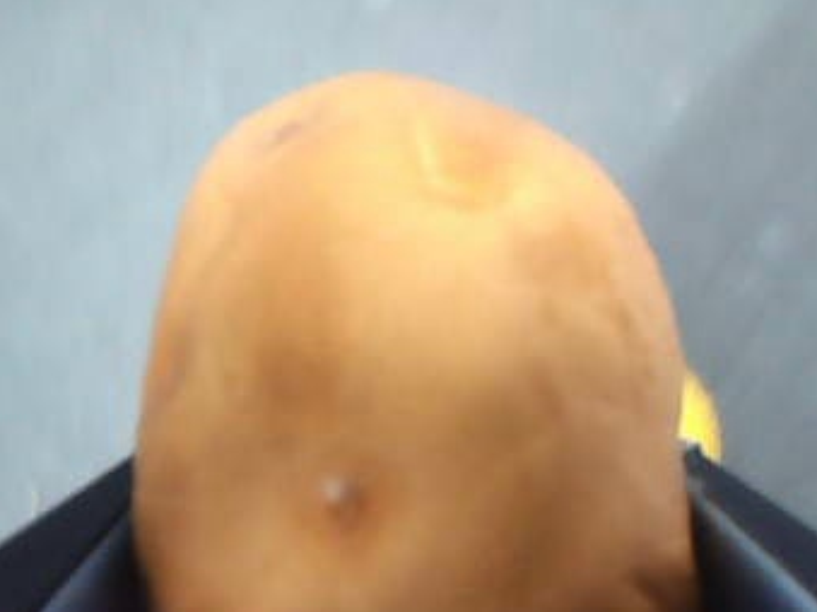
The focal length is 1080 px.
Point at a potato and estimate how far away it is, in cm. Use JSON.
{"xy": [418, 430], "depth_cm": 8.5}
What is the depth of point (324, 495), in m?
0.085
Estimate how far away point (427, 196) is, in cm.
9.5
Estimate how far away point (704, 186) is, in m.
0.494
